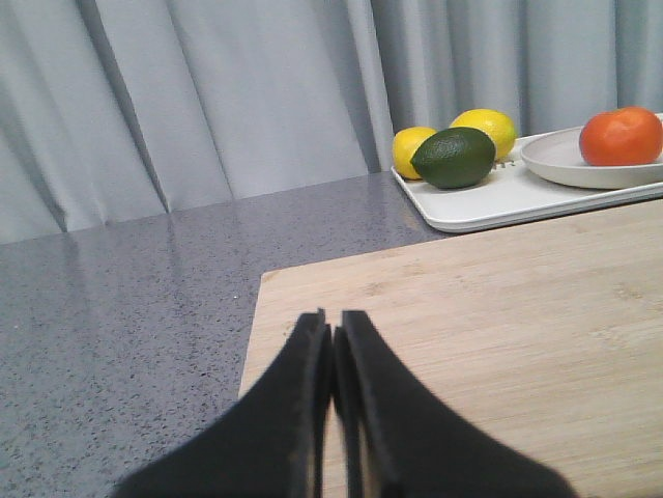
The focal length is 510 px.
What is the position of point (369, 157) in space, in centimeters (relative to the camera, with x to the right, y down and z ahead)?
(5.0, -9.5, 68.5)

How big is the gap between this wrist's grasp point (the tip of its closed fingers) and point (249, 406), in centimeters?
4.4

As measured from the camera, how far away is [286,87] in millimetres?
634

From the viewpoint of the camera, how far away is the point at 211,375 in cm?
29.6

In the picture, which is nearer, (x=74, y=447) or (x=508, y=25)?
(x=74, y=447)

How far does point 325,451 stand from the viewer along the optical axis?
8.13 inches

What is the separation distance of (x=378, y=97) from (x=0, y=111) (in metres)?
0.46

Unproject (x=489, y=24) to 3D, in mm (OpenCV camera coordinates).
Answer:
(197, -254, 645)

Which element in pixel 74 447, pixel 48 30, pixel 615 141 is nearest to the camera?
pixel 74 447

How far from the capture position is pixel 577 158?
1.858 feet

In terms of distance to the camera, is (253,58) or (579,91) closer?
(253,58)

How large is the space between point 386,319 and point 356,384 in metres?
0.21

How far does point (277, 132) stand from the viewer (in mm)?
651

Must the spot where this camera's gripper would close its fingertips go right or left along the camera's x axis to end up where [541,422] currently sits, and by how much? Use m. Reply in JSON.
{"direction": "right", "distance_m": 0.081}

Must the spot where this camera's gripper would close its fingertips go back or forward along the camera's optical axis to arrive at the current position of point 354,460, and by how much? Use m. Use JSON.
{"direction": "back", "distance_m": 0.034}

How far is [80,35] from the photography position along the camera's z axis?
1.949ft

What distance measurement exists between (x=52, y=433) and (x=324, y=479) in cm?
16.6

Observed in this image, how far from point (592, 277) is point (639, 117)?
0.24 meters

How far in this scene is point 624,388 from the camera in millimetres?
208

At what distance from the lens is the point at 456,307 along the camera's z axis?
289 millimetres

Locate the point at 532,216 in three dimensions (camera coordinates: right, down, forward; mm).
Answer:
(165, -9, 421)

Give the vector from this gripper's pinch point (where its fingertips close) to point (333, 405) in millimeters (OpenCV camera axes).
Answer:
(1, 6, -2)

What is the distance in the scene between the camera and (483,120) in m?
0.58

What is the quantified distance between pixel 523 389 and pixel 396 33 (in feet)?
1.77

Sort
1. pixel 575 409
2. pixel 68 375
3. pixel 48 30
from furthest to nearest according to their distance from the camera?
pixel 48 30
pixel 68 375
pixel 575 409

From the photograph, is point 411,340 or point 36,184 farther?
point 36,184

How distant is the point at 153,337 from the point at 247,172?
0.35m
